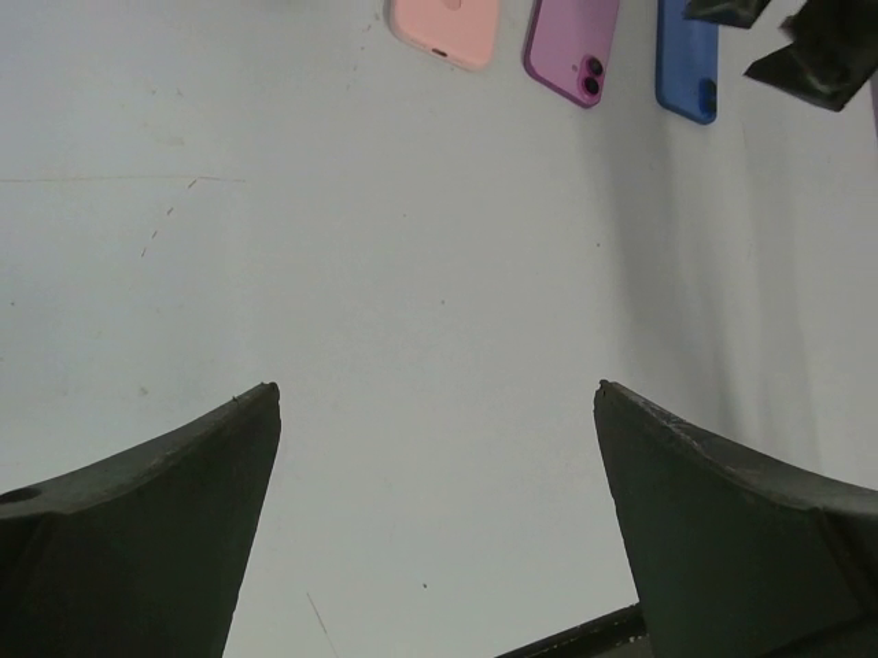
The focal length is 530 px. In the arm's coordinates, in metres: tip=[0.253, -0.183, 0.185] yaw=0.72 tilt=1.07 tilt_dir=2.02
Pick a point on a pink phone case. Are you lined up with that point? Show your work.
Pink phone case: pixel (571, 30)
Spot straight below the gripper: (305, 391)
Offset right in the picture ≈ 0.194 m
Offset up in the picture ≈ 0.277 m
Picture right, in the arm's axes = (cos(yaw), sin(yaw)) = (cos(0.72), sin(0.72)) = (0.752, 0.659)
Picture up, in the arm's axes = (-sin(yaw), cos(yaw)) = (-0.659, 0.752)
Move = offset right · picture right + offset up · picture up = 0.194 · (0.752, 0.659) + 0.277 · (-0.659, 0.752) = (-0.037, 0.336) m
New position = tip + move = (0.253, -0.183) + (-0.037, 0.336) = (0.216, 0.153) m
Distance to move = √((-0.037)² + 0.336²) = 0.338 m
Lined up (within 0.02 m)? 0.338 ≥ 0.02, so no
